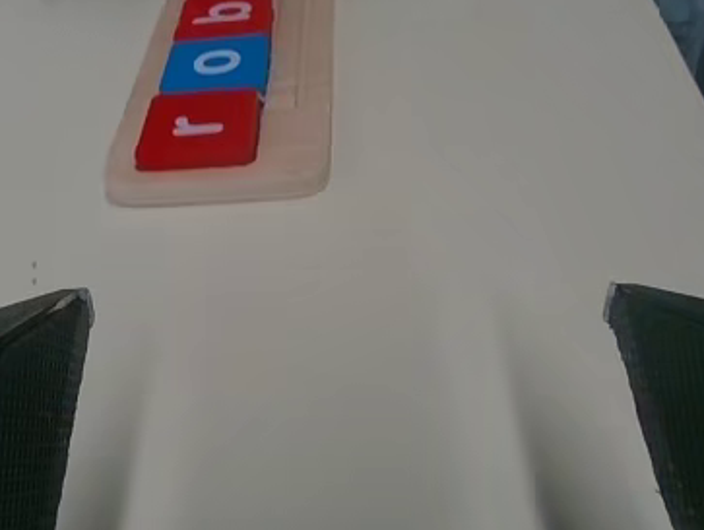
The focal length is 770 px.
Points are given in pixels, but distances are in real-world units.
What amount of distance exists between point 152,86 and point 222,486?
0.412 ft

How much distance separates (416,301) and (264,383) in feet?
0.115

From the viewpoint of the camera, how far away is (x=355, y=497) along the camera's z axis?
0.422ft

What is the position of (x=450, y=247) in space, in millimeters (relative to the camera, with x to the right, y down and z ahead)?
(21, -4, 168)

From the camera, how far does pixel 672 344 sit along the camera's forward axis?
0.092m

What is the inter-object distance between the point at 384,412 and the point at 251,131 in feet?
0.271

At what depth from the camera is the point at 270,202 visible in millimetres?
183

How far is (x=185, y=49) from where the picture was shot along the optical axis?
215 millimetres

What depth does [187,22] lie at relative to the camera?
0.226 metres

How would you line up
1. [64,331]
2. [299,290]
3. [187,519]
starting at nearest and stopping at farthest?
[64,331] < [187,519] < [299,290]

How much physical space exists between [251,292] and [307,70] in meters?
0.080

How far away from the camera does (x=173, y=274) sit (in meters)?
0.168

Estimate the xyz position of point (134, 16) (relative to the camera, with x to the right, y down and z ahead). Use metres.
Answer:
(-0.076, -0.087, 0.258)

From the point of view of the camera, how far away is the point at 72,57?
242mm

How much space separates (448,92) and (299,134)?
47 mm

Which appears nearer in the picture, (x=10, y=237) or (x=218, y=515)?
(x=218, y=515)

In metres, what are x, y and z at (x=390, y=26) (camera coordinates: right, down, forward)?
(0.012, -0.075, 0.240)

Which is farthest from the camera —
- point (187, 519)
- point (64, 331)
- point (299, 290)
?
point (299, 290)

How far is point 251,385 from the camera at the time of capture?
0.145 metres

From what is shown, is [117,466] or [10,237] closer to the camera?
[117,466]

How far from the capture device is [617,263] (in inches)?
6.38

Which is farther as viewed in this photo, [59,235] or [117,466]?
[59,235]
